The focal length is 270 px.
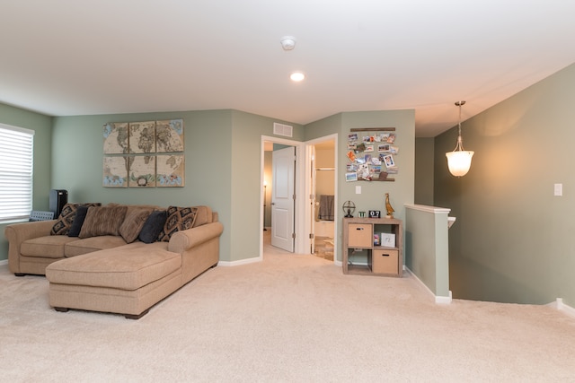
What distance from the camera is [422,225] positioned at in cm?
317

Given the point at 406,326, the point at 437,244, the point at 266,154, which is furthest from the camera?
the point at 266,154

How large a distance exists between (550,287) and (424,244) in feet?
3.86

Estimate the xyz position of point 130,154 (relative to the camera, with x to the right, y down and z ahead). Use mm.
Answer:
(-2457, -577, 4156)

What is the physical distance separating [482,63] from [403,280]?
2.50m

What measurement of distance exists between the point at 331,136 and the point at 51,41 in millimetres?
3282

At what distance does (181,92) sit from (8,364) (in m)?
2.85

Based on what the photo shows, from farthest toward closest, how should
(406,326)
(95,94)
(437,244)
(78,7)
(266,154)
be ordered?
(266,154) > (95,94) > (437,244) > (406,326) > (78,7)

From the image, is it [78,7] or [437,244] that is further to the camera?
[437,244]

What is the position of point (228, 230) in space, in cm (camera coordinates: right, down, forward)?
(-87, 58, 391)

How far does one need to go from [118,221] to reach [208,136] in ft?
5.50

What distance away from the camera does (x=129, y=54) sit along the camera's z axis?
2355mm

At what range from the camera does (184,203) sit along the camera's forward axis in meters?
4.02

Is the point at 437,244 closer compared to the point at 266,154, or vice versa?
the point at 437,244

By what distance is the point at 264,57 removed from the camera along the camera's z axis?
239 centimetres

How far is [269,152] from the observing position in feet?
24.9

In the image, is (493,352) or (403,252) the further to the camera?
(403,252)

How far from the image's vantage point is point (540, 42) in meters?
2.09

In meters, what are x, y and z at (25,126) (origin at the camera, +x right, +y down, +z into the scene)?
(-3.99, -0.99, 4.04)

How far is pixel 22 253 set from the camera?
319 centimetres

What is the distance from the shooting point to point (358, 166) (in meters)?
3.91

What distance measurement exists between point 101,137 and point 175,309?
3.36m

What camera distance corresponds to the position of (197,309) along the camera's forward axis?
7.87 feet
